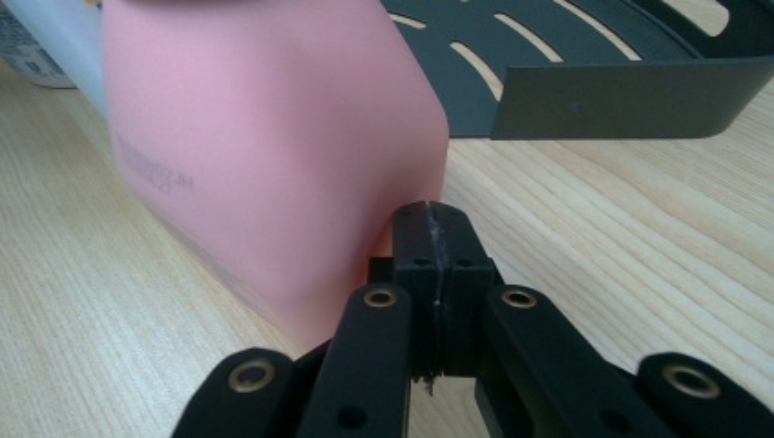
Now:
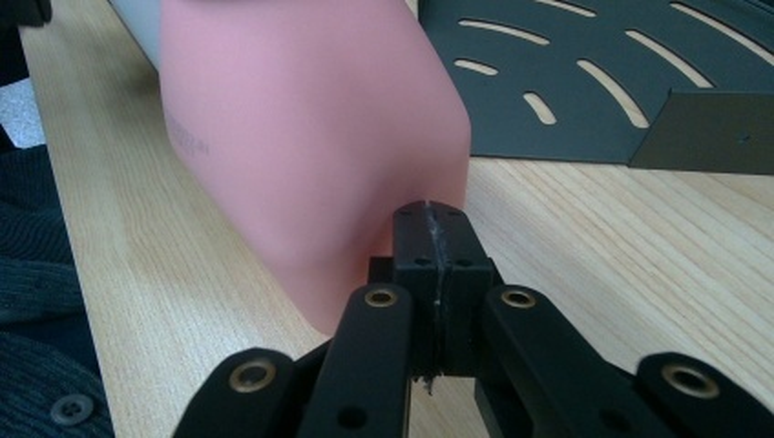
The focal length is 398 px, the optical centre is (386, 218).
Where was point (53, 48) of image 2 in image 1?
out of view
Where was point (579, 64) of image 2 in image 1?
[452, 46]
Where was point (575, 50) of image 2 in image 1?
[450, 32]
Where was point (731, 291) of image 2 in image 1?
[570, 242]
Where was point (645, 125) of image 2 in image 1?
[507, 100]
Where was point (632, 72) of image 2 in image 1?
[498, 51]
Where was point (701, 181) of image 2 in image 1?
[552, 148]
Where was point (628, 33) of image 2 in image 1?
[497, 16]
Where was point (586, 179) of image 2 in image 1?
[454, 153]
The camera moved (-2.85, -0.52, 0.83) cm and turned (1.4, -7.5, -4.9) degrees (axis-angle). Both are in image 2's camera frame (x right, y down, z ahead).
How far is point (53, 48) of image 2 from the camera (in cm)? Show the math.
Same point in image 1: out of view, so can't triangulate
Estimated depth ~ 27.9 cm
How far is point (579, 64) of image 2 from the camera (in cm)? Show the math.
Same point in image 1: (452, 46)
Lens distortion: small
Without the rotation = (452, 46) rotated by (-1.4, 7.5, 4.9) degrees = (521, 61)
Disparity in x = 521 - 579 = -58 px
Pixels from centre = 521 - 386 = 135 px
Depth = (focal length * move right - pixels from centre * move ahead) / disparity = (398 * (-2.85) - 135 * 0.83) / (-58) = (-1134.3 - 112.05) / (-58) = -1246.35 / (-58) = 21.5 cm
